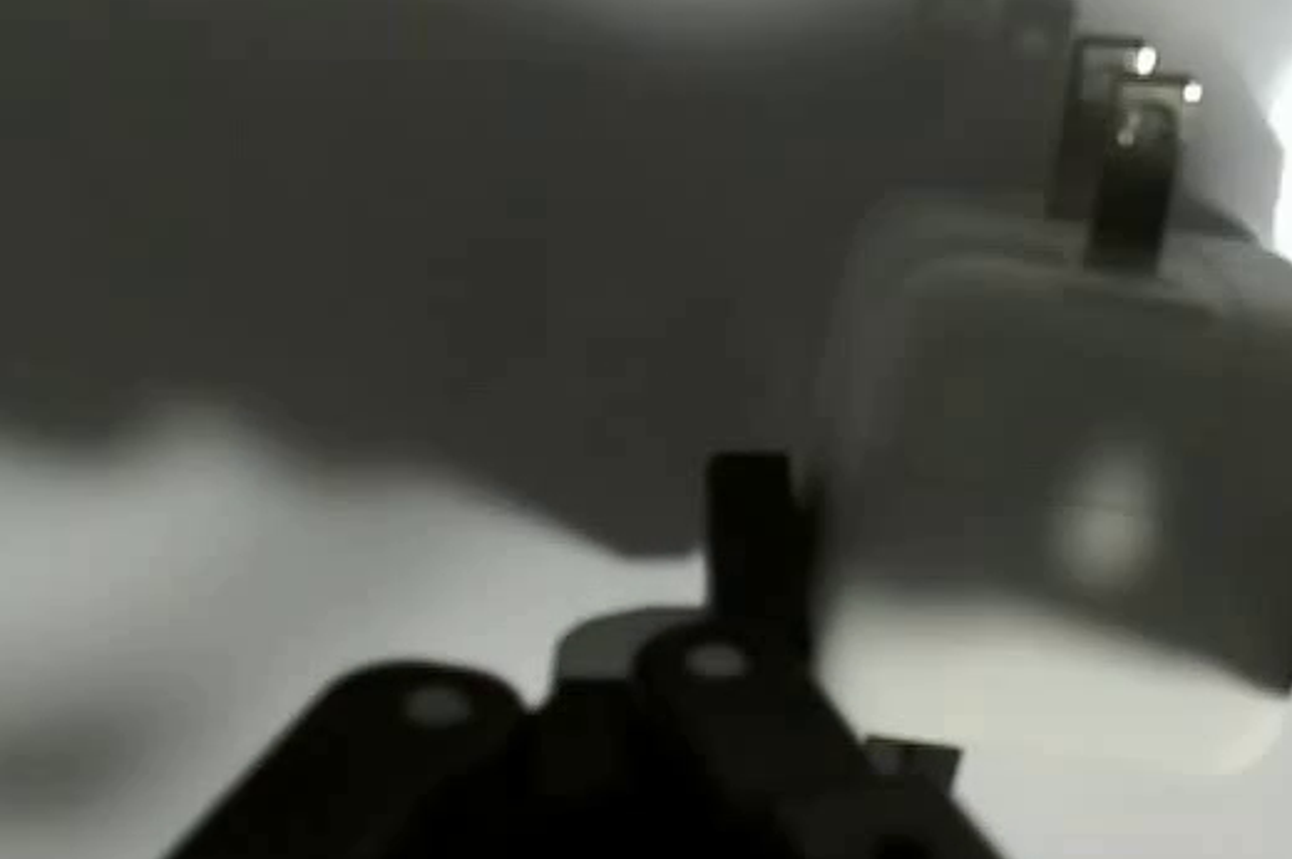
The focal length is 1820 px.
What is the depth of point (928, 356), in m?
0.15
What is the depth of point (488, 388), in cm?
17.4
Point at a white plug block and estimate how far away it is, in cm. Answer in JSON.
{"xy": [1104, 423], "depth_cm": 14.9}
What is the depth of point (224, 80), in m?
0.16
